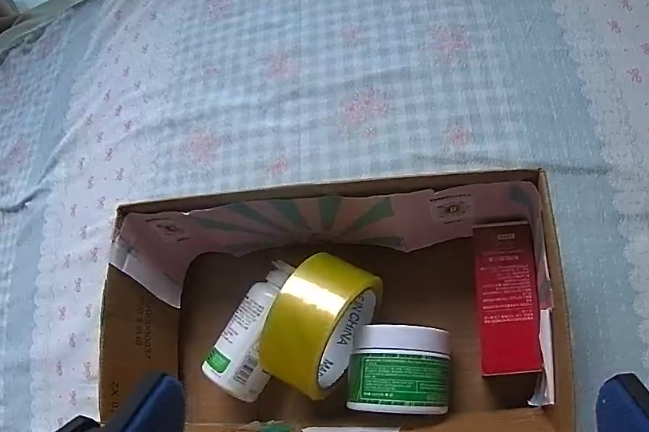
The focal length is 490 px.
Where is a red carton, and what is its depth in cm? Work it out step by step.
Location: (507, 304)
Edges: (501, 224), (513, 374)
Span in the image = √((513 - 501)² + (374 - 224)²) = 150 px
Actual span ≈ 10.4 cm
Distance from the camera = focal length · actual span / span in the image = 490 · 10.4 / 150 = 34.0 cm
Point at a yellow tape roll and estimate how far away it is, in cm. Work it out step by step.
Location: (319, 324)
Edges: (285, 383), (346, 262)
Span in the image = √((346 - 285)² + (383 - 262)²) = 136 px
Actual span ≈ 8.9 cm
Distance from the camera = focal length · actual span / span in the image = 490 · 8.9 / 136 = 32.1 cm
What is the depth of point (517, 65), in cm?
41.5
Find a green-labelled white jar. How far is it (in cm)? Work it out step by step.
Location: (399, 368)
Edges: (349, 366), (451, 372)
Span in the image = √((451 - 349)² + (372 - 366)²) = 102 px
Actual span ≈ 6.6 cm
Distance from the camera = focal length · actual span / span in the image = 490 · 6.6 / 102 = 31.7 cm
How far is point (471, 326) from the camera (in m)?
0.36
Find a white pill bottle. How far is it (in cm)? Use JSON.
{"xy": [243, 332], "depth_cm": 34.5}
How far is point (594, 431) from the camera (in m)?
0.32
